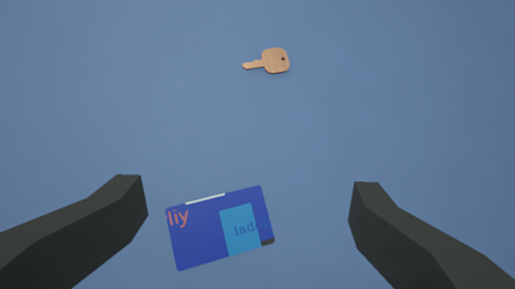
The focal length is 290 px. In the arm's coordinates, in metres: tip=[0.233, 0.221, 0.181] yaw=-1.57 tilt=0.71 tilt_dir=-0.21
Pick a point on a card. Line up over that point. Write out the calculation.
Card: pixel (218, 227)
Where the gripper would land if it went straight down: (231, 213)
Gap right in the picture: about -0.010 m
Gap up in the picture: about -0.012 m
Picture right, in the arm's axes = (cos(yaw), sin(yaw)) = (cos(-1.57), sin(-1.57)) = (0.001, -1.000)
Picture up, in the arm's axes = (-sin(yaw), cos(yaw)) = (1.000, 0.001)
Move = gap right * picture right + gap up * picture up = -0.010 * (0.001, -1.000) + (-0.012) * (1.000, 0.001) = (-0.012, 0.010) m
Goal = tip + move = (0.233, 0.221) + (-0.012, 0.010) = (0.221, 0.231) m
Length of the move = sqrt((-0.012)^2 + 0.010^2) = 0.016 m
Lined up before the move (within 0.02 m)? 0.016 < 0.02, so yes
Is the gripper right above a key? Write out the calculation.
Key: pixel (270, 61)
Where the gripper would land if it went straight down: (231, 213)
Gap right in the picture: about 0.030 m
Gap up in the picture: about 0.154 m
Picture right, in the arm's axes = (cos(yaw), sin(yaw)) = (cos(-1.57), sin(-1.57)) = (0.001, -1.000)
Picture up, in the arm's axes = (-sin(yaw), cos(yaw)) = (1.000, 0.001)
Move = gap right * picture right + gap up * picture up = 0.030 * (0.001, -1.000) + 0.154 * (1.000, 0.001) = (0.154, -0.030) m
Goal = tip + move = (0.233, 0.221) + (0.154, -0.030) = (0.387, 0.191) m
Length of the move = sqrt(0.154^2 + (-0.030)^2) = 0.157 m
Lined up (within 0.02 m)? 0.157 >= 0.02, so no
